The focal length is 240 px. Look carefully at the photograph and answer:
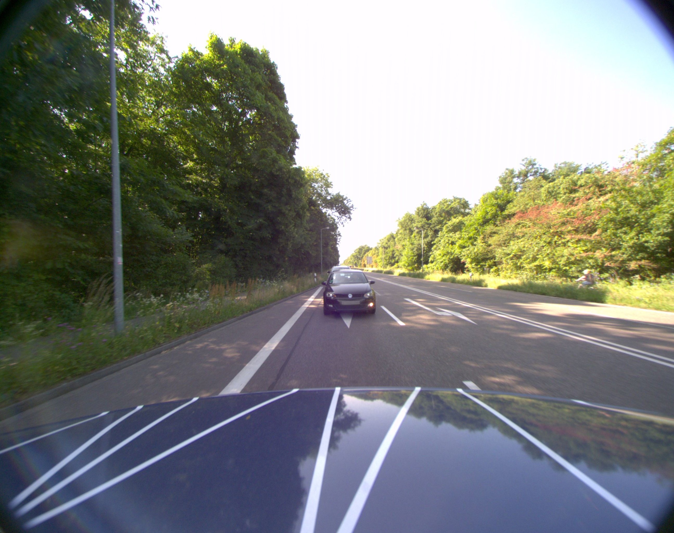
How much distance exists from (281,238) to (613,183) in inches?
943

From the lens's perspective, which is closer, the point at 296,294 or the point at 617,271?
the point at 296,294

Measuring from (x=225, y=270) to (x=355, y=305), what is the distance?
34.3 feet

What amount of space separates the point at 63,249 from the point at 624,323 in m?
15.4

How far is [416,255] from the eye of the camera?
4988 cm

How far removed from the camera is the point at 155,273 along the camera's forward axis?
31.5ft

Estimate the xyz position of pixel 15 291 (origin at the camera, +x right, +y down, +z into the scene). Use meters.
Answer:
(-8.05, 0.57, 5.92)

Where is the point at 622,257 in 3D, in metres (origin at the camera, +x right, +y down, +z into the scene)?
(17.09, -0.69, 14.26)

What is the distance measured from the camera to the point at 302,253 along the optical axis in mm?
30563

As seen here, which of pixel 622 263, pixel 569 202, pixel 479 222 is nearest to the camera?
pixel 622 263

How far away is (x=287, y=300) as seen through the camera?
11.6 meters

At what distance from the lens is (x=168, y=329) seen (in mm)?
5216

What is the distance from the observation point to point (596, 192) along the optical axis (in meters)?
17.8

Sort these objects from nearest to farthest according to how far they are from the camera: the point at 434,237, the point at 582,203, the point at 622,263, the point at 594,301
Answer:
1. the point at 594,301
2. the point at 622,263
3. the point at 582,203
4. the point at 434,237

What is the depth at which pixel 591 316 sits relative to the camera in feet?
25.9

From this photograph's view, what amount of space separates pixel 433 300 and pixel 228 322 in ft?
28.3

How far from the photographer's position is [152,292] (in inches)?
360

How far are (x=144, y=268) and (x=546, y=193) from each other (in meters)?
29.4

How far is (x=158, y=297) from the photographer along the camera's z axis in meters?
9.60

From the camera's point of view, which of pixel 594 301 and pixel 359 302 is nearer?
pixel 359 302

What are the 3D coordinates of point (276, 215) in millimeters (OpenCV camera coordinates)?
(-4454, -3878, 17149)

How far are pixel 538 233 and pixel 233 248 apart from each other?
2632 centimetres

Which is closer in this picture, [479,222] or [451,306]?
[451,306]
